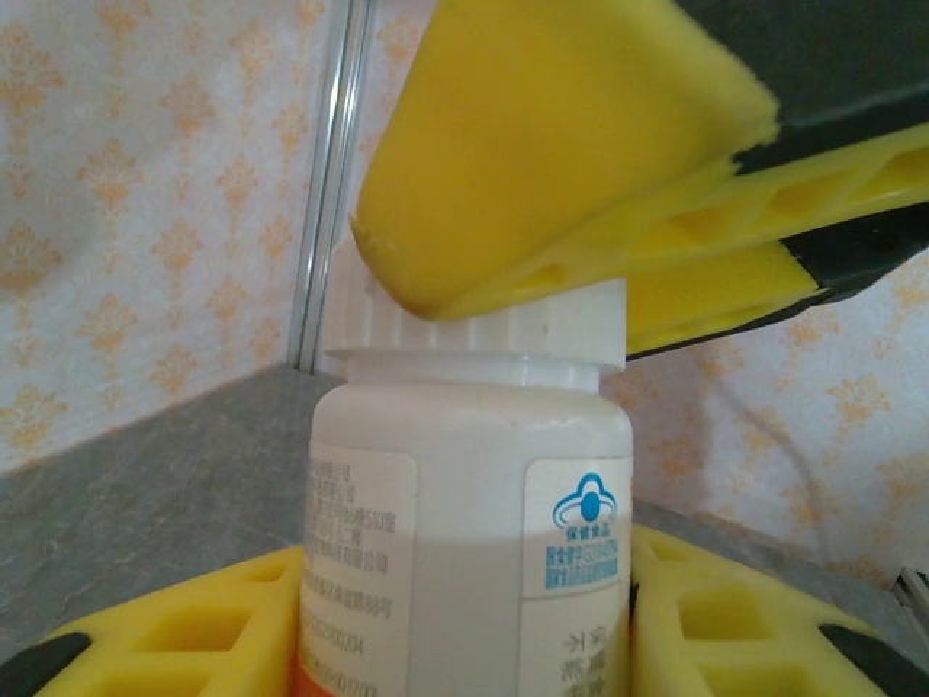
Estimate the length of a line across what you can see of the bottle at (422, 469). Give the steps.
Physical size ≈ 4.1 cm
Edges: (309, 467), (630, 474)
Size in pixels = √((630 − 309)² + (474 − 467)²) = 321 px
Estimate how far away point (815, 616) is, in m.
0.065
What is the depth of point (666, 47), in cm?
4.7
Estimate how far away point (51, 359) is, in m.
0.441
